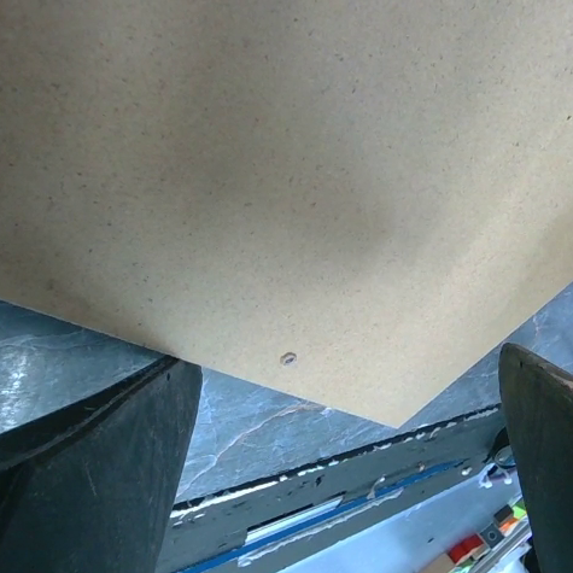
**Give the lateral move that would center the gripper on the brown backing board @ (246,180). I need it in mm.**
Left 20 mm

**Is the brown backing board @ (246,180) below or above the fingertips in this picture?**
Above

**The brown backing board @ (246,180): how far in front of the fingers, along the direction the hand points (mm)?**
7 mm

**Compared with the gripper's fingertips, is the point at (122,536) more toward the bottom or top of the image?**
Bottom

